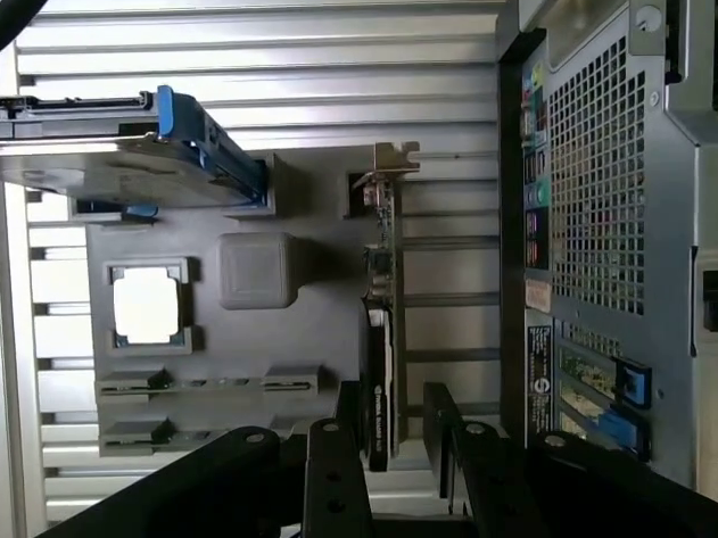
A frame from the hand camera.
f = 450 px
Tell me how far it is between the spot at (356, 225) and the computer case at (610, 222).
Best guess: 160mm.

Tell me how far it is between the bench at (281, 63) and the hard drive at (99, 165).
Best guess: 173mm.

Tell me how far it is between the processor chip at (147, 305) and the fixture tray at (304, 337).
Best guess: 106mm.

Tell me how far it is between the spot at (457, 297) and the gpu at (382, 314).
Best guess: 99mm.

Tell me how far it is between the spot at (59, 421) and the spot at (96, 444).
Best guess: 31mm.

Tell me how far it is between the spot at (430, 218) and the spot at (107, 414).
Best guess: 266mm.

